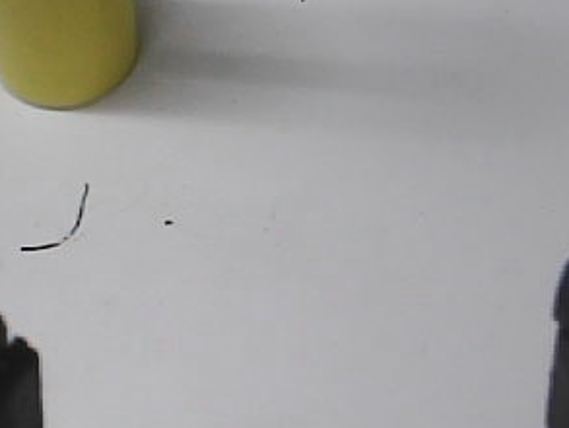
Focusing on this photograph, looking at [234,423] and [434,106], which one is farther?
[434,106]

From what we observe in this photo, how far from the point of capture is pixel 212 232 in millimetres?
380

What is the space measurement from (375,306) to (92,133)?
0.445ft

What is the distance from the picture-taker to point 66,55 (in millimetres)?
366

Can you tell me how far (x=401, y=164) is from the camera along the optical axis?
40.2cm

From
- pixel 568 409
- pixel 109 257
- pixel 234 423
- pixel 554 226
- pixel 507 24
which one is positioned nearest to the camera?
pixel 568 409

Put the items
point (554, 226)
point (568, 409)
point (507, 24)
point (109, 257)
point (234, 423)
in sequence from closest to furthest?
1. point (568, 409)
2. point (234, 423)
3. point (109, 257)
4. point (554, 226)
5. point (507, 24)

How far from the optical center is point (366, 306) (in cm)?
37.2

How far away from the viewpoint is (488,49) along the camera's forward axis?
0.434 metres

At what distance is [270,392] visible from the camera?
354 millimetres

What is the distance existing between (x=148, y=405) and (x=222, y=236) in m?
0.071

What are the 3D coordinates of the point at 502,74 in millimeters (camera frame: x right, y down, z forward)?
(98, -62, 428)

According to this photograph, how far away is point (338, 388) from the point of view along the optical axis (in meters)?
0.356

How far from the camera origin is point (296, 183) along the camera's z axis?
393 mm

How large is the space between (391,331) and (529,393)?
0.054 metres

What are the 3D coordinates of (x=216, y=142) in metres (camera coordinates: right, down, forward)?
(-0.028, -0.030, 0.398)

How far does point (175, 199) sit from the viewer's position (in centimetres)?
38.5

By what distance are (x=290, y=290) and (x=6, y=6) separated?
149 millimetres

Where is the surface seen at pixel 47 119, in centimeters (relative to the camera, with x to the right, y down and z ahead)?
(-9.9, -3.9, 39.6)

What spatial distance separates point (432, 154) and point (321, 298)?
0.082m

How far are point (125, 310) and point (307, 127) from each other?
10.9 cm

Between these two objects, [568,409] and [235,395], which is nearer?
[568,409]

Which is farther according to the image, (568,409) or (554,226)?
(554,226)
